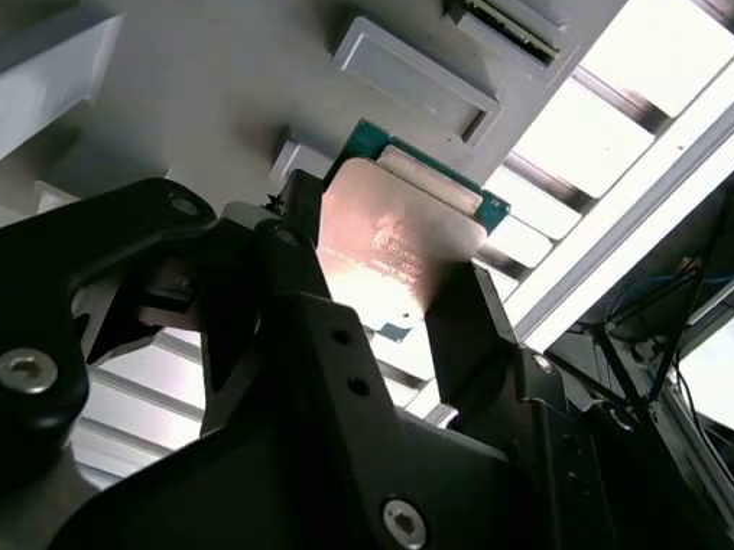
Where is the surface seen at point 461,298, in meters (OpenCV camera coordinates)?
(0.024, 0.006, 0.147)

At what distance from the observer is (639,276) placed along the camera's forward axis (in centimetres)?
128.2

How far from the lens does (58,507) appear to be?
0.199ft

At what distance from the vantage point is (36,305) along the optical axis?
2.80 inches

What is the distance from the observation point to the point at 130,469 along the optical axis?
33.0 cm

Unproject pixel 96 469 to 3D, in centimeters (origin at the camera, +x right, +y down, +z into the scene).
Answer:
(-16.0, 11.6, 33.0)

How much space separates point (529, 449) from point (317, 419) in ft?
0.124

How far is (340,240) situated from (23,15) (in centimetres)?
14.1

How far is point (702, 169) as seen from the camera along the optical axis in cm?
22.9

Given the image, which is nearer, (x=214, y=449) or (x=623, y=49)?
(x=214, y=449)

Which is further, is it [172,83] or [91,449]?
[91,449]

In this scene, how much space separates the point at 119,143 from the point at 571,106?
0.554ft

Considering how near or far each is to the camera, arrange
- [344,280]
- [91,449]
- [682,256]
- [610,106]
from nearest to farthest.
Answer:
[344,280], [610,106], [91,449], [682,256]

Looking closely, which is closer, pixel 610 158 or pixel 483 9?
pixel 483 9

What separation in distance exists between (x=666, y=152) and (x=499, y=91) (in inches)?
2.95

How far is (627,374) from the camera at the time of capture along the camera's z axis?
3.485ft

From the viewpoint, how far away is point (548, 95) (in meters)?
0.205

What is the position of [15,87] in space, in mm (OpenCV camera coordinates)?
(-87, -47, 138)

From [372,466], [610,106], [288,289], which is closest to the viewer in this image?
[372,466]

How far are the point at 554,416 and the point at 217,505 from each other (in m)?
0.060

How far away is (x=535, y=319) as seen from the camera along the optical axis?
0.272 m

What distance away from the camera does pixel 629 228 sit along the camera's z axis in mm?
245

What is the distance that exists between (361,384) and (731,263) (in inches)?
48.32
